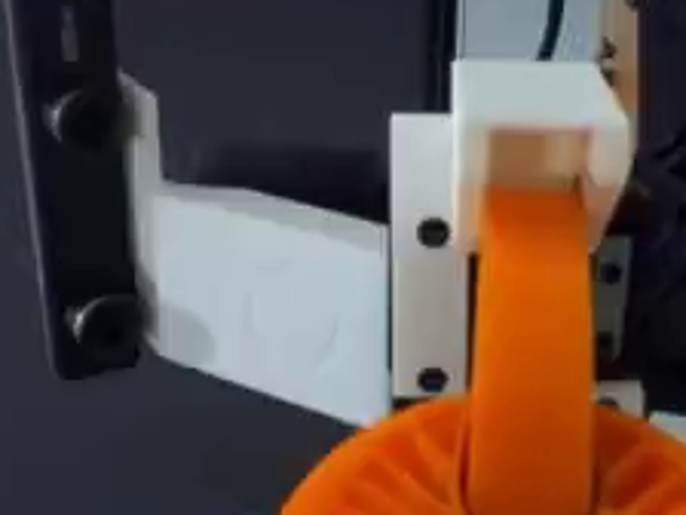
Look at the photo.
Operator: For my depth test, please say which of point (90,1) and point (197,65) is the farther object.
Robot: Point (197,65).
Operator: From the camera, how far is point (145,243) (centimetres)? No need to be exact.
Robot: 38 cm.
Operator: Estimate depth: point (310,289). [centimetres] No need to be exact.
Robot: 34 cm.
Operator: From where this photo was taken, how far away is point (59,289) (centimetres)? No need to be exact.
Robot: 38 cm.
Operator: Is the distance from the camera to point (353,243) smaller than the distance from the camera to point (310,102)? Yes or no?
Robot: Yes.
